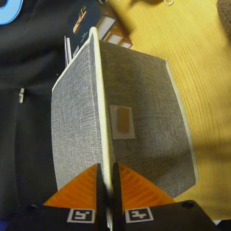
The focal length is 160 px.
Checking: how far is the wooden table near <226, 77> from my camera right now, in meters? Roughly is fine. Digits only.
0.21
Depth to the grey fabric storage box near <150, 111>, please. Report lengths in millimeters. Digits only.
216
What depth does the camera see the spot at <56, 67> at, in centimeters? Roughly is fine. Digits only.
98
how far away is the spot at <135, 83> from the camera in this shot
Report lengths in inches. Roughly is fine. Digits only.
8
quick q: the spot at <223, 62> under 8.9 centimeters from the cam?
No
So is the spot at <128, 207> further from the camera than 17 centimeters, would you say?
No
